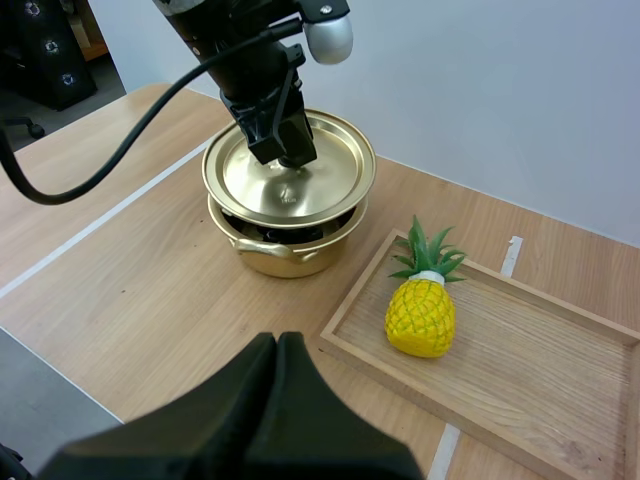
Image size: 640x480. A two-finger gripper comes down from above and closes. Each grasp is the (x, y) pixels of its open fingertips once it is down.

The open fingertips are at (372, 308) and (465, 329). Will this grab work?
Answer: Yes

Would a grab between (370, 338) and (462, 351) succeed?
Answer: No

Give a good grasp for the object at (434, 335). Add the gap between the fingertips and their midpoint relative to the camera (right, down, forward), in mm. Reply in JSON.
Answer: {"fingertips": [[376, 279], [454, 298]], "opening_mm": 74, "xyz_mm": [86, 43, 368]}

